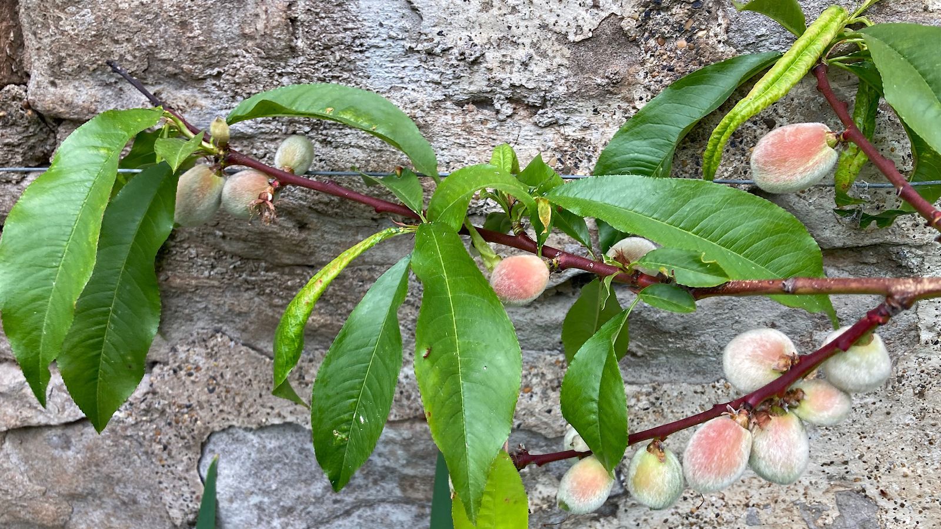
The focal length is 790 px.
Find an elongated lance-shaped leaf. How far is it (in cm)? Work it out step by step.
Location: (463, 361)
Endpoints: (449, 177), (474, 519)
Size in the image = sqrt((474 - 449)**2 + (519 - 177)**2) = 343 px
True size ~ 12.4 cm
Depth = focal length * true size / size in the image = 790 * 12.4 / 343 = 28.6 cm
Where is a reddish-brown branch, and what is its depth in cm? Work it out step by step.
Location: (752, 397)
Endpoints: (517, 468), (910, 304)
Size in the image = sqrt((910 - 517)**2 + (468 - 304)**2) = 426 px
True size ~ 16.4 cm
Depth = focal length * true size / size in the image = 790 * 16.4 / 426 = 30.4 cm
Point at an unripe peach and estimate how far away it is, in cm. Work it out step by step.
Location: (793, 157)
Endpoints: (752, 176), (835, 139)
Size in the image = sqrt((835 - 752)**2 + (176 - 139)**2) = 91 px
True size ~ 3.9 cm
Depth = focal length * true size / size in the image = 790 * 3.9 / 91 = 33.9 cm
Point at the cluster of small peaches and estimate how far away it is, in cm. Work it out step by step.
Location: (741, 429)
Endpoints: (566, 508), (887, 353)
Size in the image = sqrt((887 - 566)**2 + (508 - 353)**2) = 356 px
True size ~ 14.4 cm
Depth = focal length * true size / size in the image = 790 * 14.4 / 356 = 32.0 cm
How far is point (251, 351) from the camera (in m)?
0.472
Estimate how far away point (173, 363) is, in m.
0.474
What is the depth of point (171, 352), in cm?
47.4
